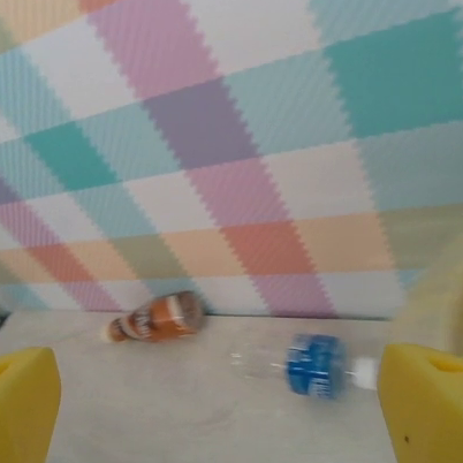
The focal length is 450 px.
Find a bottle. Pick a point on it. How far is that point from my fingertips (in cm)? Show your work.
Where the fingertips would meet: at (217, 369), depth: about 9.3 cm
Bottle: at (316, 369), depth: about 45.5 cm
Forward = object depth - fingertip depth = 45.5 - 9.3 = 36.2 cm
Right of the fingertips: about 10.6 cm
Down from the fingertips: about 13.7 cm
Straight-line distance = sqrt(forward^2 + right^2 + down^2) = sqrt(36.2^2 + 10.6^2 + 13.7^2) = 40.1 cm
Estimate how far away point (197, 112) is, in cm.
41.0
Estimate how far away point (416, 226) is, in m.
0.43
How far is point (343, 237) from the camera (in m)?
0.47
